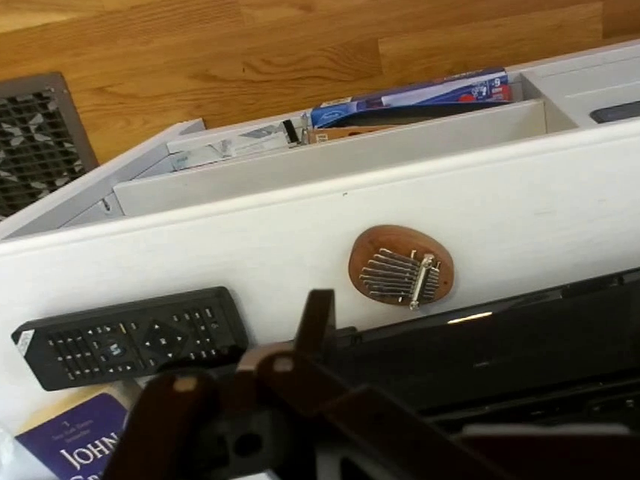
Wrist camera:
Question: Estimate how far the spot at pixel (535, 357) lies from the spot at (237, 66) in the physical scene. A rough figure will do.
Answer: 809 millimeters

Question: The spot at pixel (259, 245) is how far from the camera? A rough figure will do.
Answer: 381 millimeters

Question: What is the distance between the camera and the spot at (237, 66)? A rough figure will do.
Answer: 975 millimeters

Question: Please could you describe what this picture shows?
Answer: A dark gripper reaches over a white piece of furniture holding a black remote, a small wooden thumb piano, a purple book and a long black object, with a narrow compartment of items behind and a wooden floor with a vent beyond.

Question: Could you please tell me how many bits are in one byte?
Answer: Eight bits

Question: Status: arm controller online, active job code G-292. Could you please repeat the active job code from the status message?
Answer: G-292

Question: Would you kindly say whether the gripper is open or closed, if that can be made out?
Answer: The dark gripper at the bottom is too shadowed to tell clearly whether it is open or closed.

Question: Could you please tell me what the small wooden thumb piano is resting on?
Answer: The small wooden thumb piano is resting on a white surface.

